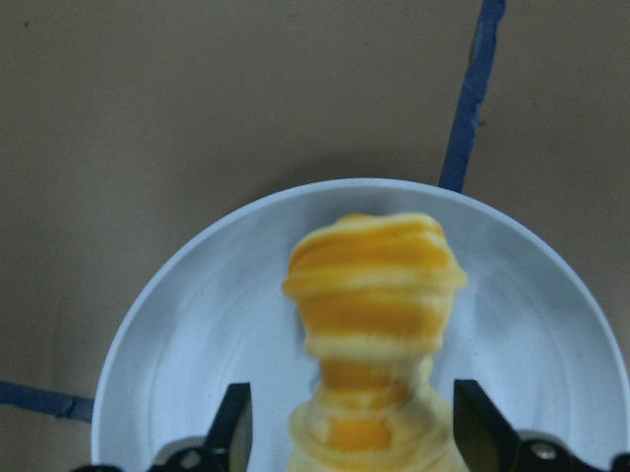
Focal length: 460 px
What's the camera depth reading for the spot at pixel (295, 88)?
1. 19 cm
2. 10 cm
1. 19 cm
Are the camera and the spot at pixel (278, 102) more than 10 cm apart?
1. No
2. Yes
2. Yes
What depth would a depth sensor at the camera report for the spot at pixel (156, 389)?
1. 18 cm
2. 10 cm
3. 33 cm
1. 18 cm
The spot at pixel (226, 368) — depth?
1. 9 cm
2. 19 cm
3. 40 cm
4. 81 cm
2. 19 cm
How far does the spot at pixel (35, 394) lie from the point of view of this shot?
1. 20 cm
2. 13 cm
1. 20 cm
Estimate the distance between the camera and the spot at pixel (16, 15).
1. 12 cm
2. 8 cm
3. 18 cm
3. 18 cm
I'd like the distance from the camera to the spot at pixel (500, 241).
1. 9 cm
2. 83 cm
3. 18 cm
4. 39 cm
3. 18 cm
